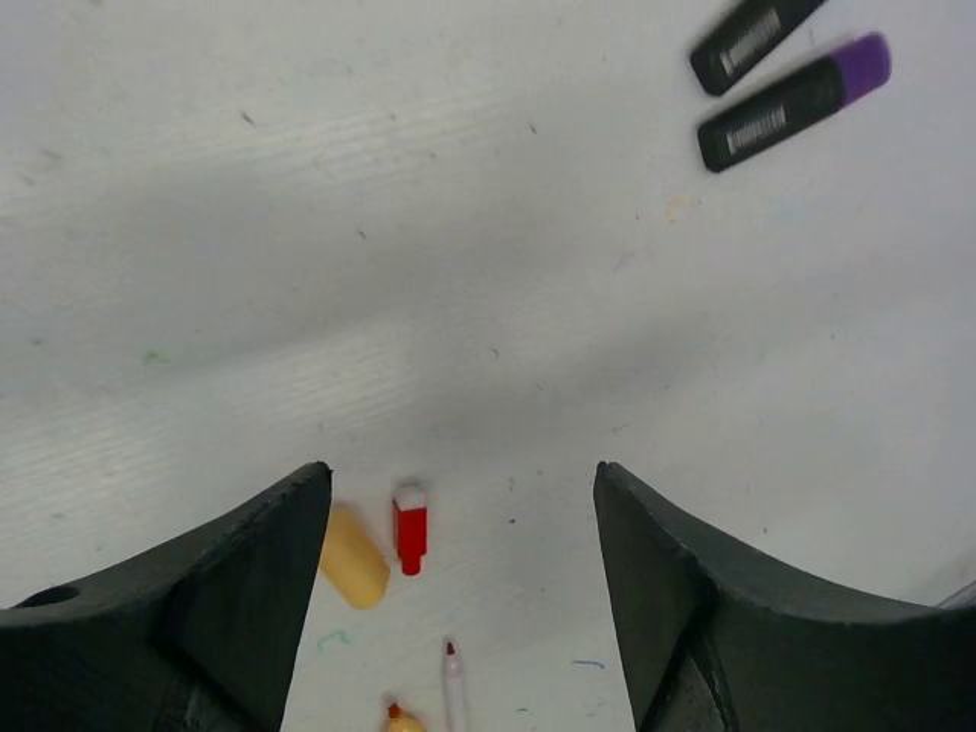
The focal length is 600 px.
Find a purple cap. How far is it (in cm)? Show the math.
Pixel: (862, 61)
Edges: (851, 42), (871, 88)
Size in pixels = √((871 − 851)² + (88 − 42)²) = 50 px
Real size ≈ 2.3 cm
Depth = focal length × real size ÷ size in pixels = 600 × 2.3 ÷ 50 = 27.6 cm
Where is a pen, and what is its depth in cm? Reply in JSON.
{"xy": [452, 664], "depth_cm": 29.3}
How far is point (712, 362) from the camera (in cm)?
30.9
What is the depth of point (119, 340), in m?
0.202
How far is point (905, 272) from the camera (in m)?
0.350
